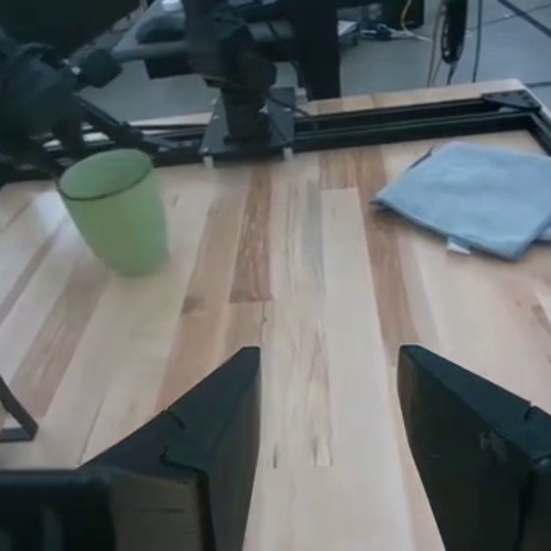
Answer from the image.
### Please give distance of the grey cloth seen at (492, 196) from the green mug seen at (112, 208). A rough figure will do.
37 cm

### The length of the green mug is what? A rough figure will do.
13 cm

### What does the green mug measure across? A rough figure will do.
8 cm

### Depth estimate for the grey cloth, please. A rough figure will do.
50 cm

